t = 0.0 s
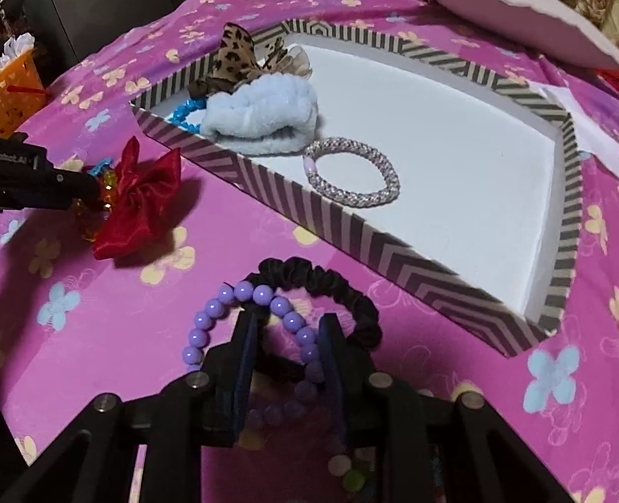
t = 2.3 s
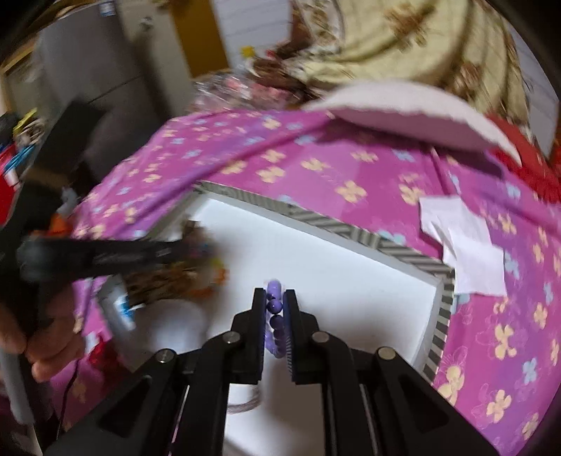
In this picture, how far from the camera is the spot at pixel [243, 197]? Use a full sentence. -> Seen from the camera, the spot at pixel [243, 197] lies at a depth of 263 mm.
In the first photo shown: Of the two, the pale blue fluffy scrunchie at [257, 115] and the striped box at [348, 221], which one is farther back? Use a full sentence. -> Measured from the camera, the farther of the pale blue fluffy scrunchie at [257, 115] and the striped box at [348, 221] is the pale blue fluffy scrunchie.
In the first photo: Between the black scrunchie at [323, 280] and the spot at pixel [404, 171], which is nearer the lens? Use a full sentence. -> Weighing the spot at pixel [404, 171] against the black scrunchie at [323, 280] for camera distance, the nearer is the black scrunchie at [323, 280].
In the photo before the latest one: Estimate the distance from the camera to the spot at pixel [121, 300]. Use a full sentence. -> Seen from the camera, the spot at pixel [121, 300] lies at a depth of 153 mm.
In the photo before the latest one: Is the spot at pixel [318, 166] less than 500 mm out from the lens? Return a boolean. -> True
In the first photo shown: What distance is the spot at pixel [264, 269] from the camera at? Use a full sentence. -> From the lens, the spot at pixel [264, 269] is about 148 mm away.
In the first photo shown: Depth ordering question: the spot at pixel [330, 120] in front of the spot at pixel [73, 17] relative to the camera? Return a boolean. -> True
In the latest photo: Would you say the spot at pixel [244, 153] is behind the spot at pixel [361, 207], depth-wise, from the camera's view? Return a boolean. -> True
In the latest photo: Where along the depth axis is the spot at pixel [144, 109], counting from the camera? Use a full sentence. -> The spot at pixel [144, 109] appears at a camera distance of 999 mm.
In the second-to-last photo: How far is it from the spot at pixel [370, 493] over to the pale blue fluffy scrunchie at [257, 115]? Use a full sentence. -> The distance from the spot at pixel [370, 493] to the pale blue fluffy scrunchie at [257, 115] is 212 mm.
